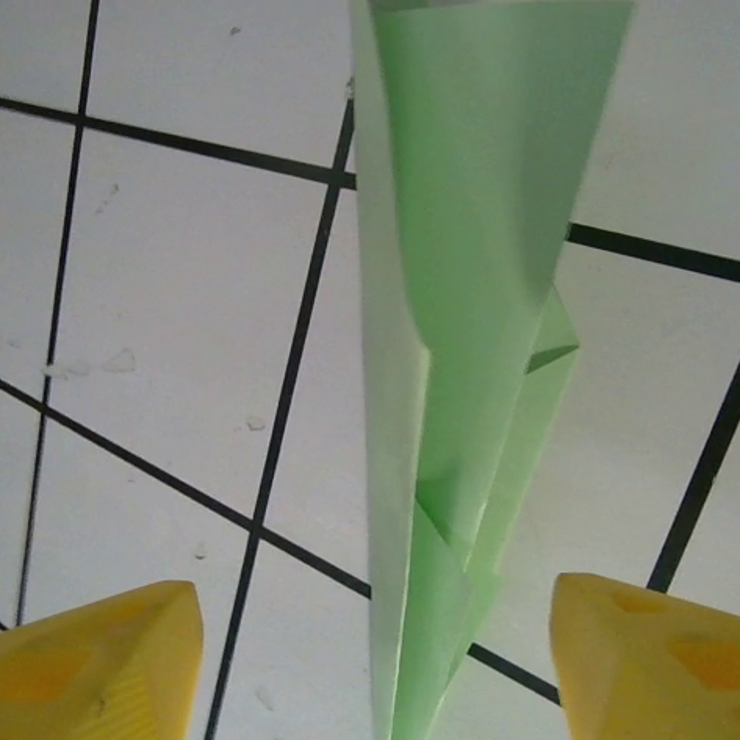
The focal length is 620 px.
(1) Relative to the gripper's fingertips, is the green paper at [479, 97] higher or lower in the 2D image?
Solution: In the 2D image, the green paper at [479, 97] appears higher than the gripper's fingertips.
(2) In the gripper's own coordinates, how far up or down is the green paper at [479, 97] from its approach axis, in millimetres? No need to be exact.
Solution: It's 68 millimeters up.
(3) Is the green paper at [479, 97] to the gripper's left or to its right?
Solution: Right!
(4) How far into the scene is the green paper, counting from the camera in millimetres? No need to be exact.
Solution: Close to 131 millimeters.
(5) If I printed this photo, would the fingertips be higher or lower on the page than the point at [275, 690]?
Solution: In the photo, the fingertips appear higher than the point at [275, 690].
